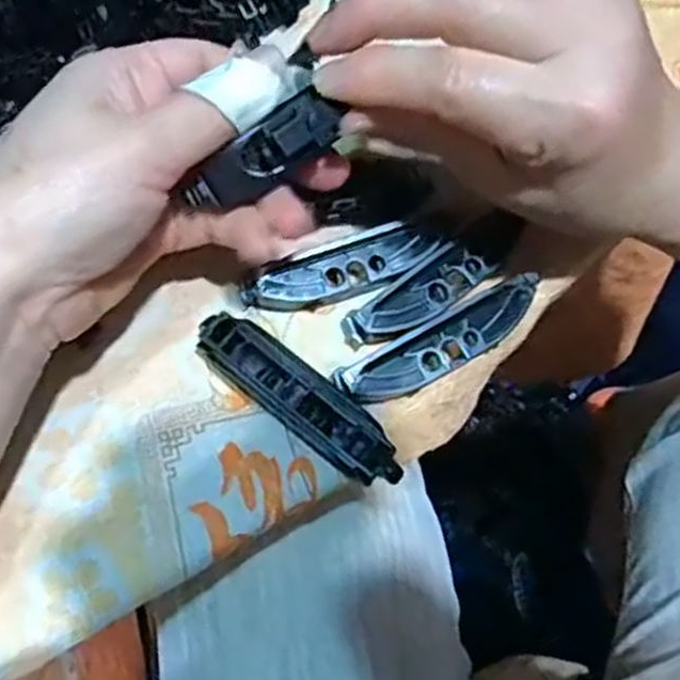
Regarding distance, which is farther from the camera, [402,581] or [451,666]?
[451,666]

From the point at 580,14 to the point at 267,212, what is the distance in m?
0.103

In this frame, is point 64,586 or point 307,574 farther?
point 307,574

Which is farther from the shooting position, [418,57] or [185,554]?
[185,554]

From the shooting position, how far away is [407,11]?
21.5 cm

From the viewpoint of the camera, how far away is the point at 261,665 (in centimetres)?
33.8

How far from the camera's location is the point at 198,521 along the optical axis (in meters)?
0.283

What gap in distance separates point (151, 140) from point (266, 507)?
5.05 inches

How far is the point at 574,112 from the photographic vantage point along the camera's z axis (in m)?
0.214

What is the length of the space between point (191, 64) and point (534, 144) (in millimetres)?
108

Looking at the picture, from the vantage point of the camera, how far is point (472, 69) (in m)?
0.215

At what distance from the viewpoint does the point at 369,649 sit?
0.348 meters

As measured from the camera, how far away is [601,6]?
0.218m

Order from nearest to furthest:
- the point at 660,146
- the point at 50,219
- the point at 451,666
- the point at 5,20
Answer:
the point at 50,219 → the point at 660,146 → the point at 5,20 → the point at 451,666

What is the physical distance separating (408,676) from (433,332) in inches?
6.29

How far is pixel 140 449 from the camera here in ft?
0.945

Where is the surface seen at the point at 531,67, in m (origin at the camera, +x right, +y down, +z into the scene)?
(0.048, -0.069, 0.214)

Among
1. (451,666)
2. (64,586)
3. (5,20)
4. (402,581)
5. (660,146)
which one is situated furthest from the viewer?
(451,666)

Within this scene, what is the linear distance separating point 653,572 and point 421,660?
0.416 ft

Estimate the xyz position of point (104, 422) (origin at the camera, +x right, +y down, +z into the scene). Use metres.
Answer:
(-0.082, 0.028, 0.291)

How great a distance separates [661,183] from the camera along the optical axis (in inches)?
10.01

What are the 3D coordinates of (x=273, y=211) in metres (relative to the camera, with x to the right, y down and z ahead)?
(-0.020, -0.039, 0.256)

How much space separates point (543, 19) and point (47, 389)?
201mm
